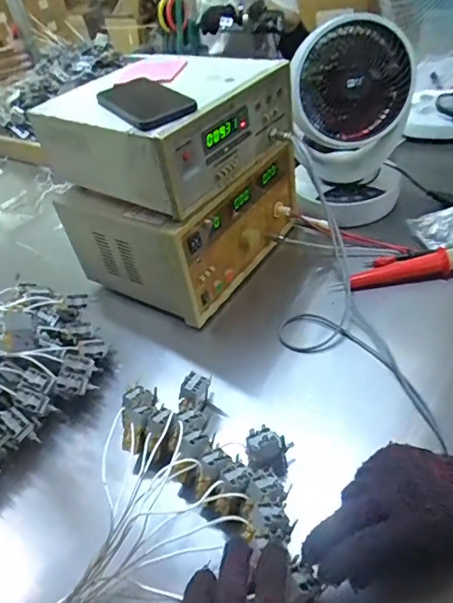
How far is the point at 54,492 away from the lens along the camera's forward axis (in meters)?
0.53

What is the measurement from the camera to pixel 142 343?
2.267 ft

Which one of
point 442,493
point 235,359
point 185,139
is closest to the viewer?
point 442,493

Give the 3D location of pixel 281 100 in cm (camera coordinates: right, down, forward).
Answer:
(7.8, -28.7, 65.0)

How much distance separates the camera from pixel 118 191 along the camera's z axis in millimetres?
622

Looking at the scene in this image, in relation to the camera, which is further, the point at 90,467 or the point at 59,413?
the point at 59,413

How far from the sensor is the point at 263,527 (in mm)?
409

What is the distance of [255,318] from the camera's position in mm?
719

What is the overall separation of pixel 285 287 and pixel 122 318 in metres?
0.28

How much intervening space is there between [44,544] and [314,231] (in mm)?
624

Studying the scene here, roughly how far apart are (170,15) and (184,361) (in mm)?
1178

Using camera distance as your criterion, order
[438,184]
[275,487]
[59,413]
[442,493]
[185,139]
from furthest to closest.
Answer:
1. [438,184]
2. [59,413]
3. [185,139]
4. [275,487]
5. [442,493]

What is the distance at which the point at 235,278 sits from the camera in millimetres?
750

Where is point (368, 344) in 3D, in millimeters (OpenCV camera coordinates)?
(193, 58, 617)

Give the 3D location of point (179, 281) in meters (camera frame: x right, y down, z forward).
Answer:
(-0.065, -0.028, 0.625)

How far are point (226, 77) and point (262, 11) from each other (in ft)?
2.98

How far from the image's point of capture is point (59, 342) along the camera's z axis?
2.117 feet

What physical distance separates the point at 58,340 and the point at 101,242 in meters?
0.16

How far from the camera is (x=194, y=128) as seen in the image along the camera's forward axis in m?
0.53

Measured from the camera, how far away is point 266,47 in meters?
1.47

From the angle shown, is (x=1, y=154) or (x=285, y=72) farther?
(x=1, y=154)

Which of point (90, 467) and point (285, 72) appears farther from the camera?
point (285, 72)

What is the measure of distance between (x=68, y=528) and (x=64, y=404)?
16.0 centimetres
